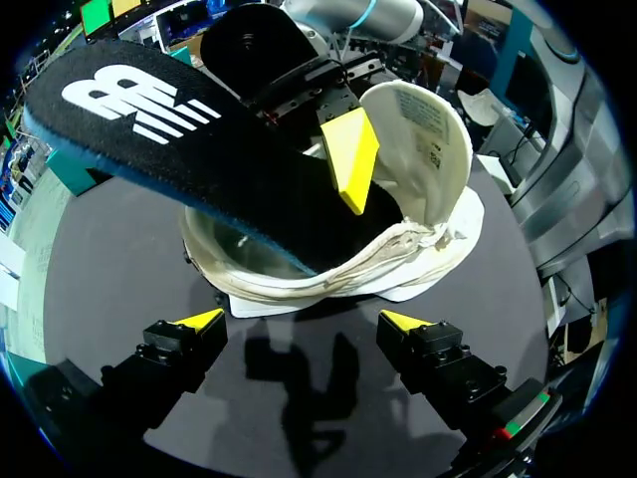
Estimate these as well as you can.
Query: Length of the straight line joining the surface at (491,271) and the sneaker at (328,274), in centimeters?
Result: 24.3 centimeters
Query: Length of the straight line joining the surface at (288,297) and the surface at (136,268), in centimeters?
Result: 21.7 centimeters
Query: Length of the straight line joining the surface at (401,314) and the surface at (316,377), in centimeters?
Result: 10.0 centimeters
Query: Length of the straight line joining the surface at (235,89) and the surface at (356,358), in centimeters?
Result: 23.8 centimeters
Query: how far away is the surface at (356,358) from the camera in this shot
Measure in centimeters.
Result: 16.4 centimeters
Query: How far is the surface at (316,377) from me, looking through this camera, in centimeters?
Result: 15.6 centimeters
